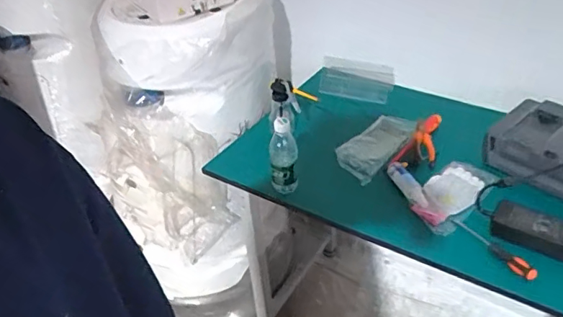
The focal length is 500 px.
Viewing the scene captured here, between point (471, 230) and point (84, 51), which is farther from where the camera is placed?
point (84, 51)

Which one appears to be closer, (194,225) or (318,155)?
(318,155)

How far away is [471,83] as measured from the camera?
50.80 inches

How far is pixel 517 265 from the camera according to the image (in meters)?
0.916

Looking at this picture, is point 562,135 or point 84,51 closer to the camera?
point 562,135

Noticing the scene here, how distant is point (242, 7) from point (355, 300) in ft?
3.546

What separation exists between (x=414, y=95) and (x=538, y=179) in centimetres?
46.4

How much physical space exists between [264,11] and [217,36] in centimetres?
14.5

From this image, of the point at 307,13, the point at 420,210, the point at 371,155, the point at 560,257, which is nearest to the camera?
the point at 560,257

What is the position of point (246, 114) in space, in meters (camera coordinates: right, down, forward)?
(-0.093, -0.116, 1.331)

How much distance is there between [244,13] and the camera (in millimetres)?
1229

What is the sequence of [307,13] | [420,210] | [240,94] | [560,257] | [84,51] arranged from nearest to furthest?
[560,257], [420,210], [240,94], [307,13], [84,51]

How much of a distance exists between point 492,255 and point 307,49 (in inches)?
33.22

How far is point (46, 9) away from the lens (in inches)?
62.21

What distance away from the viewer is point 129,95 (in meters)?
1.248

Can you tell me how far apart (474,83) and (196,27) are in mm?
710

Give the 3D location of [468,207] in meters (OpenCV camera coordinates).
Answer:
(0.388, 0.102, 1.041)

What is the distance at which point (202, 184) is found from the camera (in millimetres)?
1346

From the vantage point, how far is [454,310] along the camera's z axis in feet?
5.674

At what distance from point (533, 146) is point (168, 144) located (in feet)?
2.832

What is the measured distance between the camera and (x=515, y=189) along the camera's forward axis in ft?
3.464

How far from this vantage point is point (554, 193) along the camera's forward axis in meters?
1.047

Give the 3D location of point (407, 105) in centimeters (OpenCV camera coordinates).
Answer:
(35.8, -15.1, 142.8)
